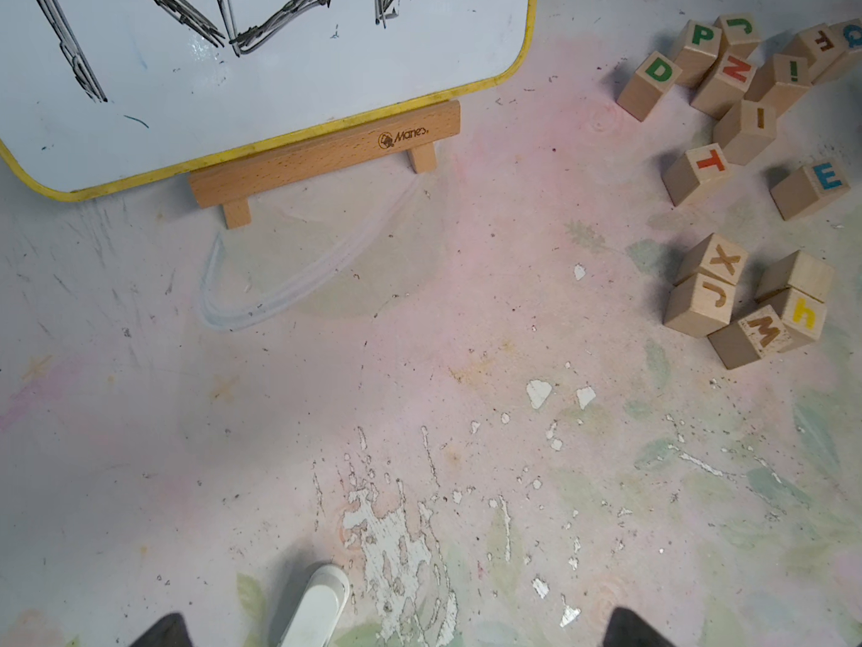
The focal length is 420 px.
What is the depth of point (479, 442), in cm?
30.1
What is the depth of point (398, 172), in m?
0.345
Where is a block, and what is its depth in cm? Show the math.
Pixel: (747, 130)
Opposite edges: (728, 110), (764, 149)
Span in the image = sqrt((764 - 728)^2 + (149 - 110)^2) = 53 px
Actual span ≈ 4.0 cm
Distance from the camera = focal length * actual span / span in the image = 420 * 4.0 / 53 = 31.7 cm
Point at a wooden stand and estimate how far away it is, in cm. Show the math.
Pixel: (227, 182)
Opposite edges: (198, 204), (459, 128)
Span in the image = sqrt((459 - 198)^2 + (204 - 128)^2) = 272 px
Actual span ≈ 18.7 cm
Distance from the camera = focal length * actual span / span in the image = 420 * 18.7 / 272 = 28.9 cm
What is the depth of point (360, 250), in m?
0.329
